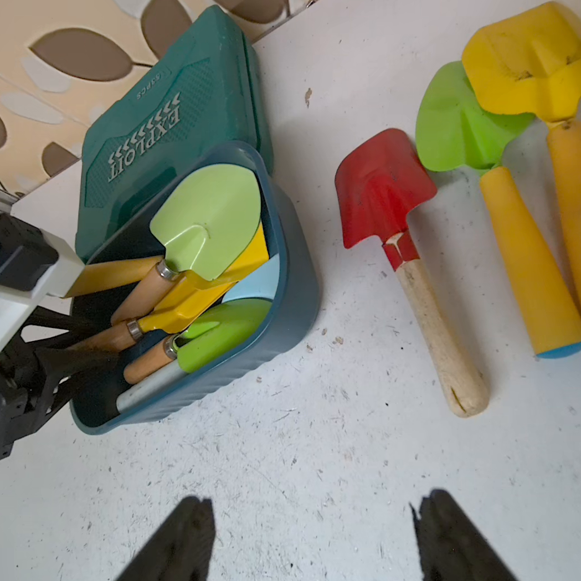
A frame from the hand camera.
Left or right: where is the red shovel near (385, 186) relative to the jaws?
right
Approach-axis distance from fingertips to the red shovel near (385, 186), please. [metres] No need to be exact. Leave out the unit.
0.20
